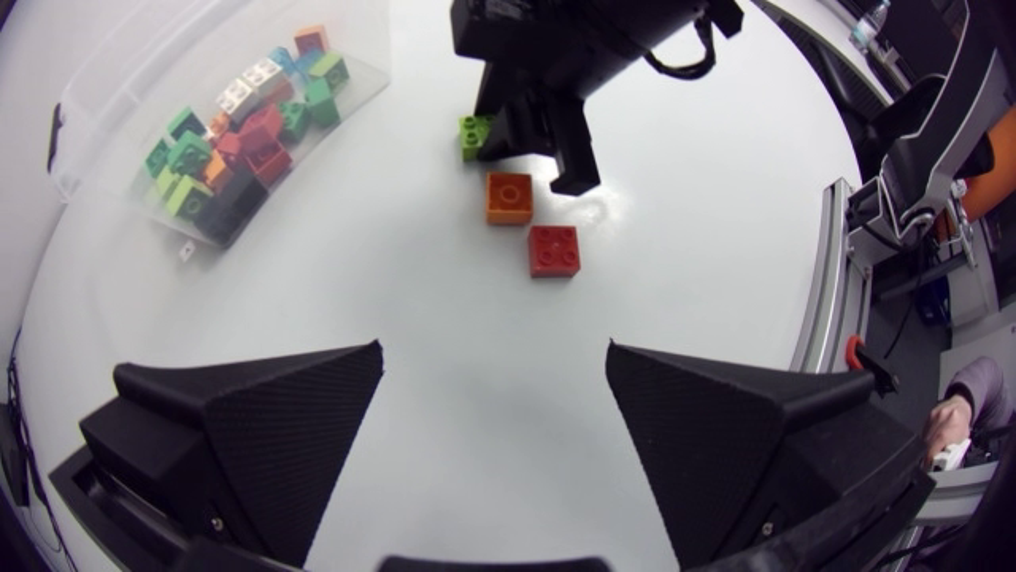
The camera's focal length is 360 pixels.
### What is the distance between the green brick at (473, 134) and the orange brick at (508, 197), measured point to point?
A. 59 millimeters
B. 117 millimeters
A. 59 millimeters

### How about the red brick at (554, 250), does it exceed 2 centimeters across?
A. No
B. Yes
B. Yes

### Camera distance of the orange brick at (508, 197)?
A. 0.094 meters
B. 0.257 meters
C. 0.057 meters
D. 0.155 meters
B. 0.257 meters

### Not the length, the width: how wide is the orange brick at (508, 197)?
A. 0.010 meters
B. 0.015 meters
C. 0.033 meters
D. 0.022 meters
C. 0.033 meters

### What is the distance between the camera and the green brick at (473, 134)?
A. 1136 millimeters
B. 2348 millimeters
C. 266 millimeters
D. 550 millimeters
C. 266 millimeters

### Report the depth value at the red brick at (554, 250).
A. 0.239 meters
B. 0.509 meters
A. 0.239 meters

